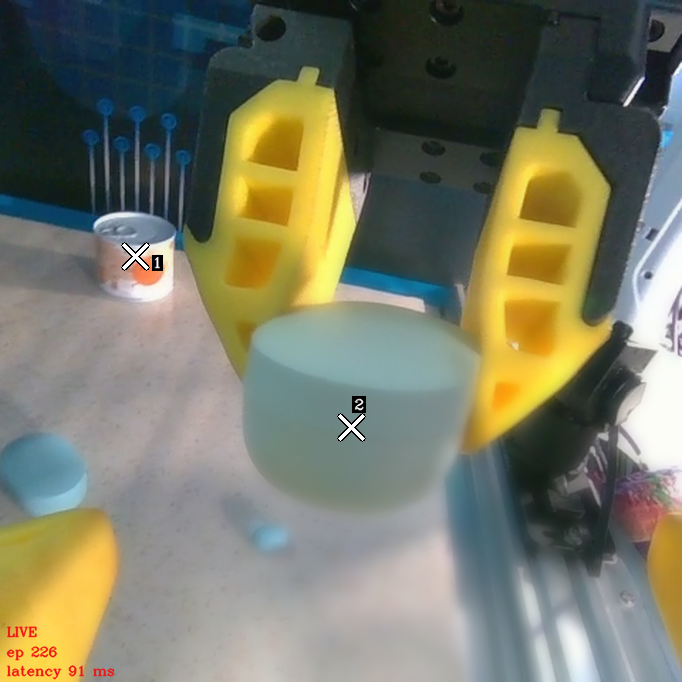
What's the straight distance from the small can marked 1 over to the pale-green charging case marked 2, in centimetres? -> ~50.0 centimetres
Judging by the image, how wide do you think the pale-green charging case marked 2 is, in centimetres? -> ~3.7 centimetres
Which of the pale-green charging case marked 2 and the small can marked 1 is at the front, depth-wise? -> The pale-green charging case
